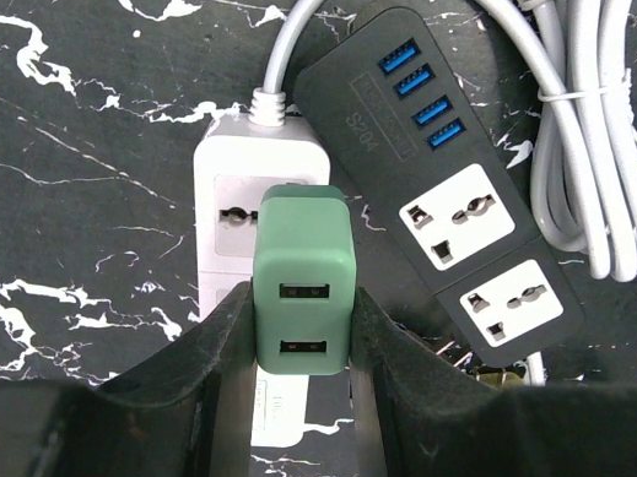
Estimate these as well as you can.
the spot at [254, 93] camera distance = 17.5 centimetres
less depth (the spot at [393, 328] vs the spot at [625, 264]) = The spot at [393, 328]
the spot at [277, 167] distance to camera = 17.0 centimetres
